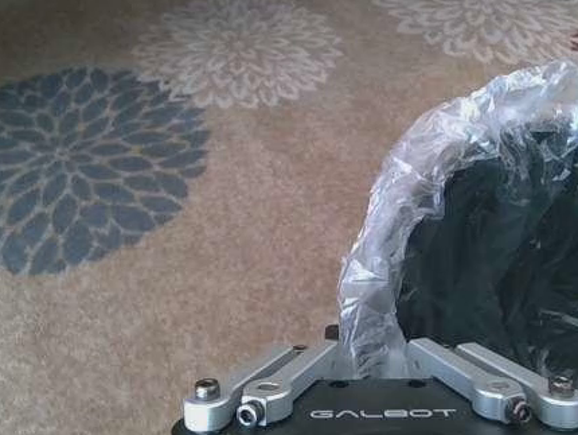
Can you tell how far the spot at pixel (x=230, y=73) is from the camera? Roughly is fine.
84 cm from the camera.
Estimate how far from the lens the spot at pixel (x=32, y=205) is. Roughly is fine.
The camera is 66 cm from the spot at pixel (x=32, y=205).
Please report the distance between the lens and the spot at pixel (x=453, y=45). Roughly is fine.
Estimated at 90 cm.
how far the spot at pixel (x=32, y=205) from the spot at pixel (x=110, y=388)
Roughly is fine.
About 27 cm.
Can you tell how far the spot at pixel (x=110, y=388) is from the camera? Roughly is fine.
It's about 52 cm away.
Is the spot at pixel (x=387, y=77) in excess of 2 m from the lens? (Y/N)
N.
